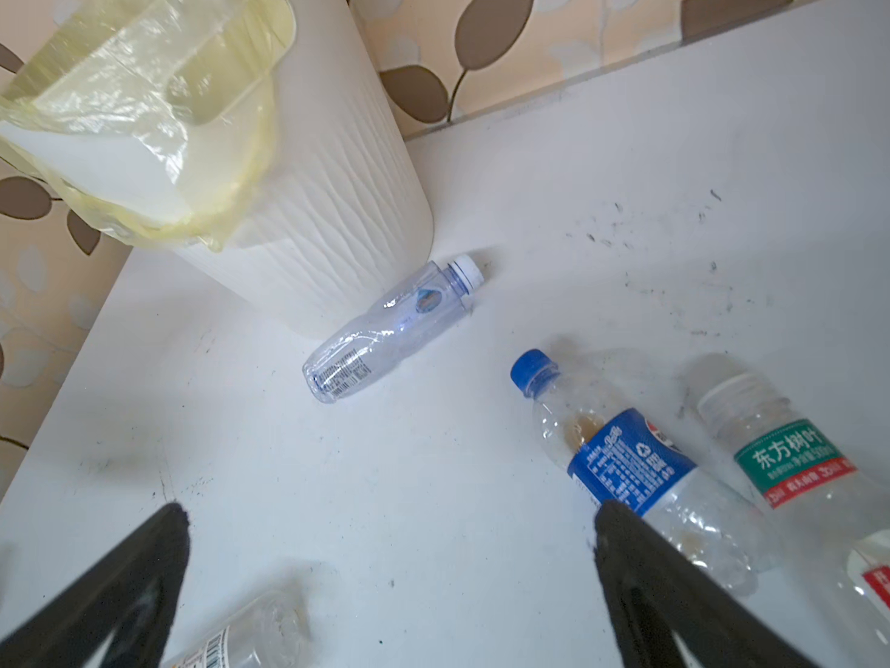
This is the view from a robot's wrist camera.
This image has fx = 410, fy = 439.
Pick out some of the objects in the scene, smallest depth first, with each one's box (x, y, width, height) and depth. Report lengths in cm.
1. clear plastic bottle: [511, 349, 268, 247], 24.7 cm
2. clear plastic bottle: [163, 590, 146, 78], 29.8 cm
3. clear plastic bottle: [303, 254, 181, 149], 35.8 cm

